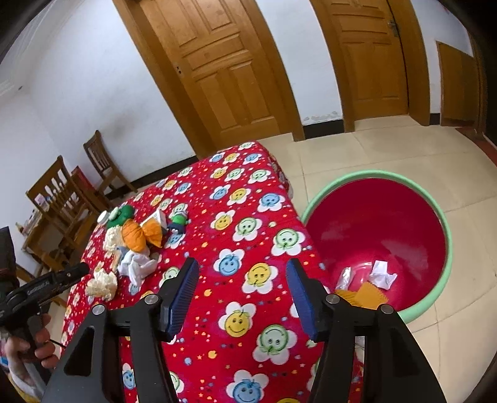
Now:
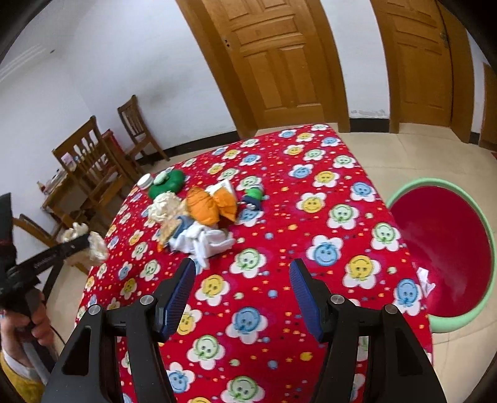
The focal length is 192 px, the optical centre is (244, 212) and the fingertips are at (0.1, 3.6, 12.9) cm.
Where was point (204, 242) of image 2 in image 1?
[133, 266]
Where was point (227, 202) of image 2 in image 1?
[153, 231]
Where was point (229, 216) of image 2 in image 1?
[155, 242]
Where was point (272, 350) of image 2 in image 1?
[187, 349]
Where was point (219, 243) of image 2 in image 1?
[143, 265]
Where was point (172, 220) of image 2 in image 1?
[116, 250]
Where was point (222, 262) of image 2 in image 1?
[153, 280]
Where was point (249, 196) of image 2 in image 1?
[174, 222]
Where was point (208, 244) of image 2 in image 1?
[138, 267]
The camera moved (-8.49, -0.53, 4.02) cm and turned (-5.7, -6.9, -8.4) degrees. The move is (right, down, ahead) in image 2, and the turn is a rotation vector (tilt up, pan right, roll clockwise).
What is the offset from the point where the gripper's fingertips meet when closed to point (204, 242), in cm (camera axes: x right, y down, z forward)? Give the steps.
Same point in image 1: (133, 266)
Lens distortion: too large to triangulate
Depth ~ 20.5 cm
Right of the camera = (x - centre x) * depth / focal length = (204 - 244) * 20.5 / 192 = -4.3 cm
Down from the camera = (y - centre y) * depth / focal length = (242 - 212) * 20.5 / 192 = 3.2 cm
Offset = (right, down, depth) - fingertips = (-4.3, 3.2, 20.5) - (0.1, 3.6, 12.9) = (-4.4, -0.4, 7.6) cm
Between the fingers? no
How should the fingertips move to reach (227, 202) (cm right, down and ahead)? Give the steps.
Same point in image 1: (153, 231)
Lens distortion: too large to triangulate
Depth ~ 24.6 cm
Right of the camera = (x - centre x) * depth / focal length = (227 - 244) * 24.6 / 192 = -2.2 cm
Down from the camera = (y - centre y) * depth / focal length = (202 - 212) * 24.6 / 192 = -1.3 cm
Offset = (right, down, depth) - fingertips = (-2.2, -1.3, 24.6) - (0.1, 3.6, 12.9) = (-2.3, -4.9, 11.7) cm
Between the fingers? no
